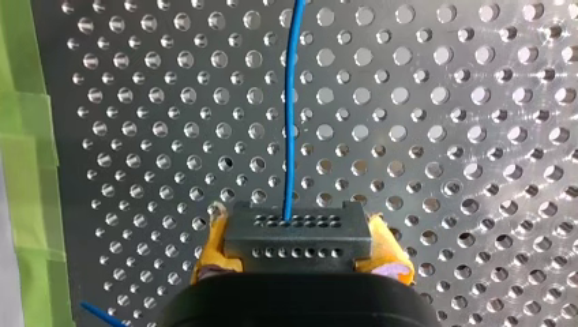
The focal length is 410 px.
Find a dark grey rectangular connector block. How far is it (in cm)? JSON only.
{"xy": [315, 243], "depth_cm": 11.2}
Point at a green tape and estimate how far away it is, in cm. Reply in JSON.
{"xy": [26, 139], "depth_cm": 26.7}
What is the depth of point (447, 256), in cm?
24.1
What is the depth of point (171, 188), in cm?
25.9
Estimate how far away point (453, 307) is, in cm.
24.7
